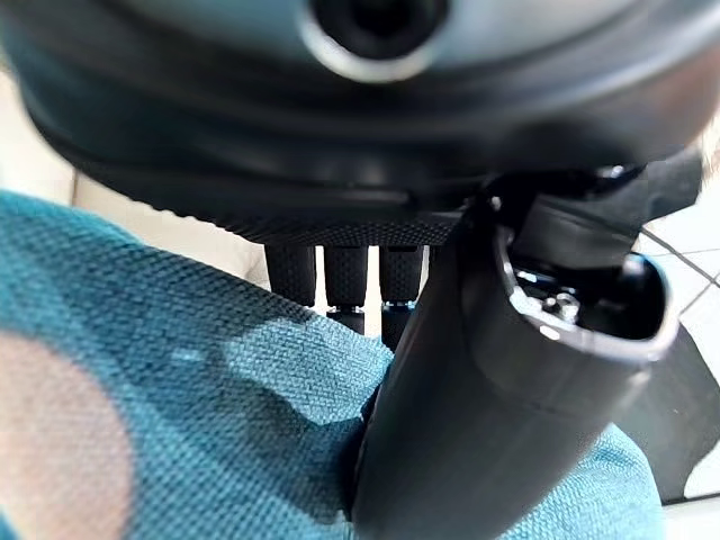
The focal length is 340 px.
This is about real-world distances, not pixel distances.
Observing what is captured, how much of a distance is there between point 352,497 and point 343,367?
0.03 m

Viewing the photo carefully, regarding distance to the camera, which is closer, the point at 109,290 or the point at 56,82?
the point at 56,82

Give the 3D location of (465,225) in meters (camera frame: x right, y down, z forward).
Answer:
(0.017, -0.011, 0.066)

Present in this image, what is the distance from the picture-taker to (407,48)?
0.140ft

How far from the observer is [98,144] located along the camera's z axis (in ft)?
0.18

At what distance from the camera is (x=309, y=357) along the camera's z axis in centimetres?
8.4

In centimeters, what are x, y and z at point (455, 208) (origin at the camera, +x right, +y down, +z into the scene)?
(1.6, -1.5, 7.0)

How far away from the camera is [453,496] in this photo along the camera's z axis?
72 mm

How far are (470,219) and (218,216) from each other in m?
0.05

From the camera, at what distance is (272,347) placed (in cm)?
8.3

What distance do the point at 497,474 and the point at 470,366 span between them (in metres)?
0.02

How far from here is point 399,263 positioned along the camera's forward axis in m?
0.14

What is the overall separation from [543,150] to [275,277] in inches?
4.03

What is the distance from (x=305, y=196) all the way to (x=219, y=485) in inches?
2.47

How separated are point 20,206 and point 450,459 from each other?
0.10 metres

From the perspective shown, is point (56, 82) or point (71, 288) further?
point (71, 288)

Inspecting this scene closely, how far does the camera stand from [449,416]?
2.61 inches

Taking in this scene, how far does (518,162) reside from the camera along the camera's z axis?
5.3cm

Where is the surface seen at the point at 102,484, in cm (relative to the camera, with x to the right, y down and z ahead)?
(-5.2, 3.8, 6.4)

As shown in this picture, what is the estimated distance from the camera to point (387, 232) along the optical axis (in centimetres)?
8.8
